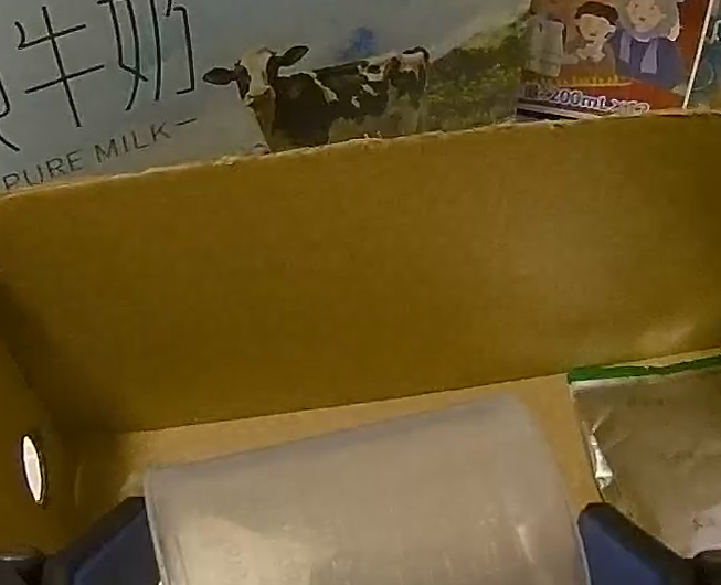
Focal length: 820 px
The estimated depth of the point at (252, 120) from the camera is 0.30 m.
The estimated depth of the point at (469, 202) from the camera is 0.24 m.
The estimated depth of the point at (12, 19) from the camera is 0.23 m.
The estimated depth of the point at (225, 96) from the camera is 0.28 m.
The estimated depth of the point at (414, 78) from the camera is 0.32 m.
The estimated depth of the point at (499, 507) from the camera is 0.13 m.
